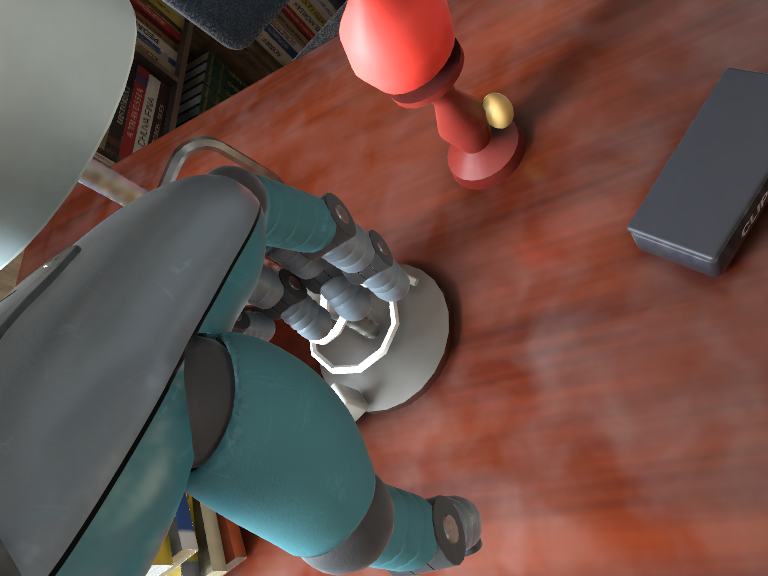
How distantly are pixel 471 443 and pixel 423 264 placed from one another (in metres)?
0.136

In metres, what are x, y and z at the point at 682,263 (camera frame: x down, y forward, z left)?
(-0.014, 0.334, -0.167)

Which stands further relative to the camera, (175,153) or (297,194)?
(175,153)

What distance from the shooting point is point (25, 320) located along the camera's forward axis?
8.7 centimetres

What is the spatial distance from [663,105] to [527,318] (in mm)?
162

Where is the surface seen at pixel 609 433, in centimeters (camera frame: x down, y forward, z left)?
(8.0, 32.8, -12.4)

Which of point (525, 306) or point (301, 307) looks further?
point (525, 306)

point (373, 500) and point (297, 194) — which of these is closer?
point (373, 500)

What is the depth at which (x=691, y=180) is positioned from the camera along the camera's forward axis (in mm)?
326

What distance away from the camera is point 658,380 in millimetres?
325

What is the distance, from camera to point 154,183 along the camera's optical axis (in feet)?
2.273

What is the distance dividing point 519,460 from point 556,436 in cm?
2.6

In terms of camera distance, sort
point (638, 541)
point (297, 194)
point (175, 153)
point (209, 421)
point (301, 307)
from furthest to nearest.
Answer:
point (638, 541) → point (175, 153) → point (301, 307) → point (297, 194) → point (209, 421)

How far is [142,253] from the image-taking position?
3.98 inches

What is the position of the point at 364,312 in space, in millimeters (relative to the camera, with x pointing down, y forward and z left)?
(9, 220, 7)

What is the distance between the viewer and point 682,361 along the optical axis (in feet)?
1.055

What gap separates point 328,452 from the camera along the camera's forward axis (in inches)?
4.15

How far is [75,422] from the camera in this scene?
2.96 inches

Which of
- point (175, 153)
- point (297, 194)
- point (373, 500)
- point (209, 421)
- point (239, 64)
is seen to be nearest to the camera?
point (209, 421)

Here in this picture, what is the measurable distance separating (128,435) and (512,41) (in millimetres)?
469

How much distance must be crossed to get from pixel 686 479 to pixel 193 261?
0.944 ft

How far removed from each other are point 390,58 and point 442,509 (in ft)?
0.821

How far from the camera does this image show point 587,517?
1.046 ft
